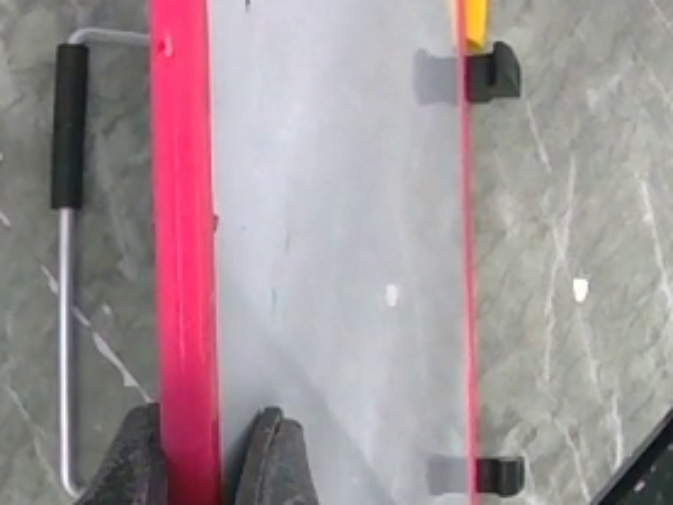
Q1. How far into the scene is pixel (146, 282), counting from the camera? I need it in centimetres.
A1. Roughly 35.3 centimetres from the viewpoint.

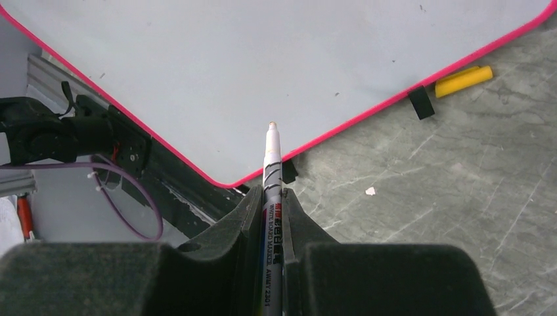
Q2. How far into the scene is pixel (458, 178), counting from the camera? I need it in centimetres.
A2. Roughly 25.3 centimetres from the viewpoint.

